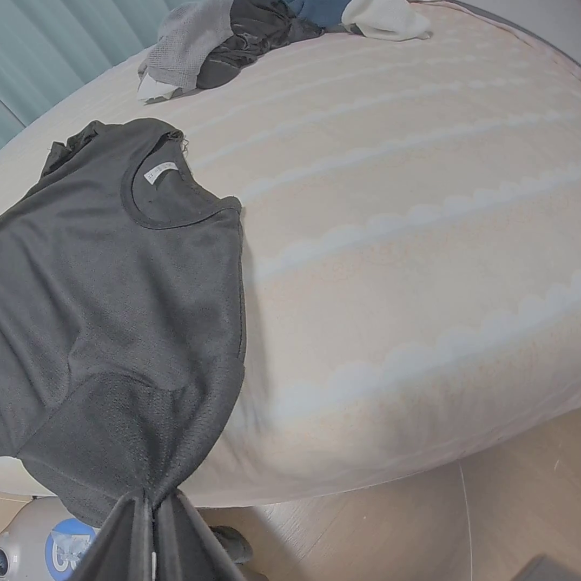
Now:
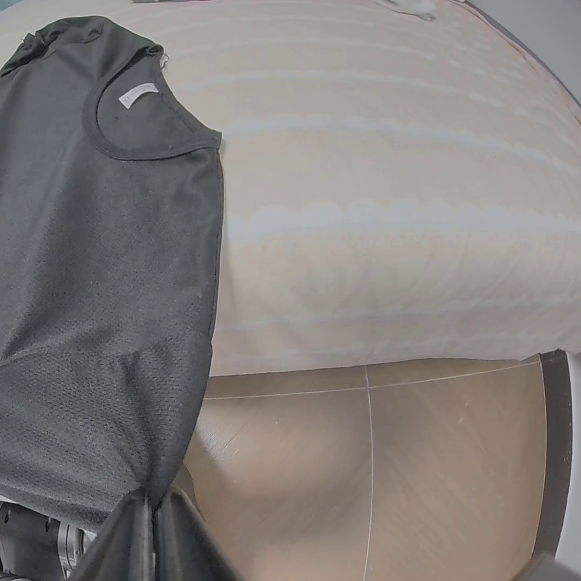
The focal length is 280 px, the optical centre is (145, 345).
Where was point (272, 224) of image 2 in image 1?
[355, 387]
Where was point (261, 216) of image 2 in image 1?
[341, 378]
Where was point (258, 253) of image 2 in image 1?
[342, 423]
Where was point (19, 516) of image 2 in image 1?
out of view
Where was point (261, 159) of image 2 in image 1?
[330, 300]
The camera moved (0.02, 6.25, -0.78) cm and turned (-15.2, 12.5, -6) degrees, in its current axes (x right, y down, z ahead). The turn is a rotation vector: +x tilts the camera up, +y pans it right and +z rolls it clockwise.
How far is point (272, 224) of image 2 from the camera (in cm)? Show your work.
Same point in image 1: (355, 387)
Lens distortion: too large to triangulate
Estimated depth ≈ 14.0 cm
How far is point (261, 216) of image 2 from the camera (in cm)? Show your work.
Same point in image 1: (341, 378)
Lens distortion: too large to triangulate
Estimated depth ≈ 14.1 cm
